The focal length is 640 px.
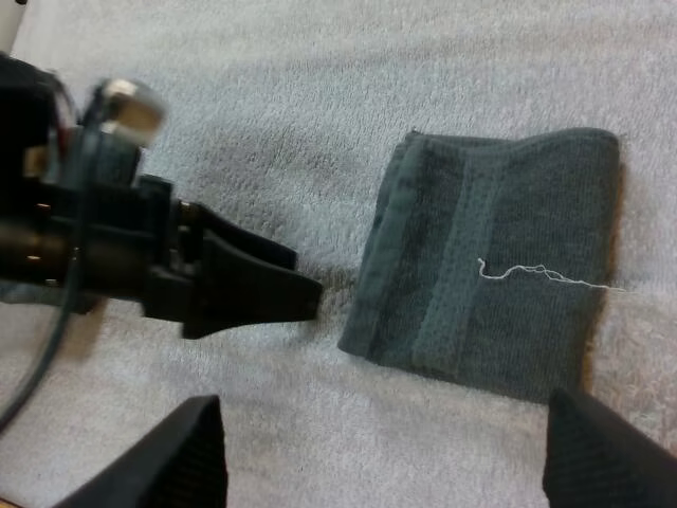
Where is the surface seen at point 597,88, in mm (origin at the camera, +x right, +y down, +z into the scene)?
(143, -100, 371)

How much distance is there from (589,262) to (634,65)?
0.380ft

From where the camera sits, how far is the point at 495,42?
1.340 feet

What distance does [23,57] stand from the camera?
0.665 m

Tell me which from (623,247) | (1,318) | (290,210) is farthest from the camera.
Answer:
(1,318)

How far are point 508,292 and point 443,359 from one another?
5.4 cm

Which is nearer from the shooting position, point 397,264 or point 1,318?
point 397,264

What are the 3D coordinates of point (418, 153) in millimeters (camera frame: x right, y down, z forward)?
(47, -71, 414)

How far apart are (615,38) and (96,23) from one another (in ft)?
1.547

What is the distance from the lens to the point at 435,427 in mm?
374

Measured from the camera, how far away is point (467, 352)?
14.55 inches

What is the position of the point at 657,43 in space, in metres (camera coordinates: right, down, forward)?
(0.173, -0.122, 0.360)

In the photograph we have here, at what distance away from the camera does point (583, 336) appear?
343 millimetres

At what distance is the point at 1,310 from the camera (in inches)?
23.23

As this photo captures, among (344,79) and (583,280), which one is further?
(344,79)

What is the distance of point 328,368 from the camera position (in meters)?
0.416

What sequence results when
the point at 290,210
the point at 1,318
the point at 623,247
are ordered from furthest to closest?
the point at 1,318 > the point at 290,210 > the point at 623,247

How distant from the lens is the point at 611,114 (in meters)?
0.364

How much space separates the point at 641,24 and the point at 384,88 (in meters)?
0.160

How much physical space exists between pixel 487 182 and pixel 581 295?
8.8 cm

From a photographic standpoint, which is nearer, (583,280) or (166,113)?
(583,280)

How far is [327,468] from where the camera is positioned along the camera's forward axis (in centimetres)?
40.1

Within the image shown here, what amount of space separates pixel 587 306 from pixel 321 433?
179 mm
